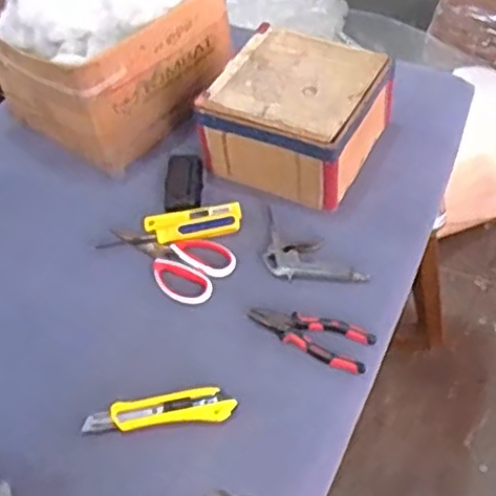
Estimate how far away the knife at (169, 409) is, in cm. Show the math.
Opposite edges: (85, 419), (237, 404)
Physical size across the view ≈ 17.4 cm
Size in pixels = √((237 − 85)² + (419 − 404)²) = 153 px
Focal length ≈ 700 px
Depth = focal length × physical size ÷ size in pixels = 700 × 17.4 ÷ 153 = 79.6 cm
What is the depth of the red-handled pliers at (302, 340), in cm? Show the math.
Opposite edges: (258, 308), (371, 345)
Physical size across the view ≈ 14.6 cm
Size in pixels = √((371 − 258)² + (345 − 308)²) = 119 px
Depth = focal length × physical size ÷ size in pixels = 700 × 14.6 ÷ 119 = 85.9 cm
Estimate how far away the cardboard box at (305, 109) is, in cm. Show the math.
Opposite edges: (209, 86), (377, 142)
Physical size across the view ≈ 26.1 cm
Size in pixels = √((377 − 209)² + (142 − 86)²) = 177 px
Depth = focal length × physical size ÷ size in pixels = 700 × 26.1 ÷ 177 = 103.2 cm
